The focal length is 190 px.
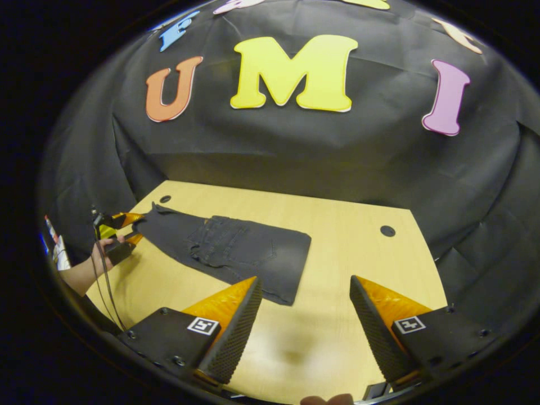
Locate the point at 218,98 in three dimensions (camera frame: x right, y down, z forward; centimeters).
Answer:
(-19.5, -39.5, 50.2)

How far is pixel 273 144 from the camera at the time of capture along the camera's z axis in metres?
0.537

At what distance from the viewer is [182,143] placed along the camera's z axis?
0.655m

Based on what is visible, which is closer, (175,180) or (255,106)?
(255,106)

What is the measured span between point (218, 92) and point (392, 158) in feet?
2.039

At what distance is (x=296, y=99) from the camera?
432mm

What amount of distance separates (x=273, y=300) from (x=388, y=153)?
55.0 centimetres

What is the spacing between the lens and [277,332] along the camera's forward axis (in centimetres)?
28.2

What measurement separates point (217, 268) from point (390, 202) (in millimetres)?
614

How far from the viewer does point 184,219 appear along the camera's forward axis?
570mm

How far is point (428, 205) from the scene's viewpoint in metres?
0.491

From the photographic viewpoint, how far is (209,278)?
398 millimetres

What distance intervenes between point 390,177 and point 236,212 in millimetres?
534

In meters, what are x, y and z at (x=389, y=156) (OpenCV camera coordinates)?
(0.354, -0.164, 0.446)

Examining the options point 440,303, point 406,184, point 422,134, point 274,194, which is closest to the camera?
point 440,303

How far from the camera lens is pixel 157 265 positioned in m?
0.424

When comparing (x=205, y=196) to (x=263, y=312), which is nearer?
(x=263, y=312)

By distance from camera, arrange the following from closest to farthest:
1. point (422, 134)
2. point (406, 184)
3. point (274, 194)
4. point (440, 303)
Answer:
point (440, 303) → point (422, 134) → point (406, 184) → point (274, 194)

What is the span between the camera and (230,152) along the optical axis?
60.3 cm

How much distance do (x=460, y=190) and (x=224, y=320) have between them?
2.665 ft

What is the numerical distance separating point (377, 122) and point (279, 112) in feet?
0.933

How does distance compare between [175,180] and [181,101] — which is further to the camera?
[175,180]

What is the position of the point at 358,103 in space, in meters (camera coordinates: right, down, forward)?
(0.221, -0.312, 0.380)
